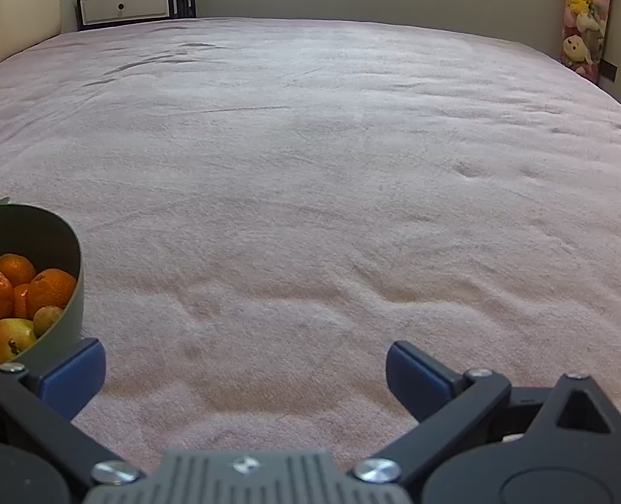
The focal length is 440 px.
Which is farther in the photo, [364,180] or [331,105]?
[331,105]

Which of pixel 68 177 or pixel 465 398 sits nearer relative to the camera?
pixel 465 398

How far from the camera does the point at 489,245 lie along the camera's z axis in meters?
0.44

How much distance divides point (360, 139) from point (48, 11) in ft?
5.03

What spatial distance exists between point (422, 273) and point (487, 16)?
2.24 metres

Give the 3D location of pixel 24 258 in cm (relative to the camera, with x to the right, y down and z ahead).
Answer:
(-25.5, 0.8, 34.5)

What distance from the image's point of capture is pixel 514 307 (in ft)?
1.22

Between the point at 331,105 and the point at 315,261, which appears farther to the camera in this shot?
the point at 331,105

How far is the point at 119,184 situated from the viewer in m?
0.52

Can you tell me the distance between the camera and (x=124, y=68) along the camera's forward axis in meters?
0.96

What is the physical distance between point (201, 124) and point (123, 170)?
0.17 metres

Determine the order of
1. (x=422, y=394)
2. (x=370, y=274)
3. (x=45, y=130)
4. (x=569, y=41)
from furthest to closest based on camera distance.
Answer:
1. (x=569, y=41)
2. (x=45, y=130)
3. (x=370, y=274)
4. (x=422, y=394)

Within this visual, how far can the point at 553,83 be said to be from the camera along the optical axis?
1.02 meters

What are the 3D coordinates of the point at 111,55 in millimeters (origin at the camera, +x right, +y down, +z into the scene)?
(-548, -559, 1085)

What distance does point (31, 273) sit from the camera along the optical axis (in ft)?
1.12

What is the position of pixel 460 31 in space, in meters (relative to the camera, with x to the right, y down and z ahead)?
(0.836, -1.157, 2.095)

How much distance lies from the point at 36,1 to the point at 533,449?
187.8 cm

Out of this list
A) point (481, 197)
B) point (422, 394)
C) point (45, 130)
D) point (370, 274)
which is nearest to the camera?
point (422, 394)

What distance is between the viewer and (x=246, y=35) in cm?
121.7

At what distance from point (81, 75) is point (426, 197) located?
896mm

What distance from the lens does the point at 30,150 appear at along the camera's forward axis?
0.60 m

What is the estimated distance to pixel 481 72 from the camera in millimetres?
1006

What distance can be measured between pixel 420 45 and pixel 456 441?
131.2cm
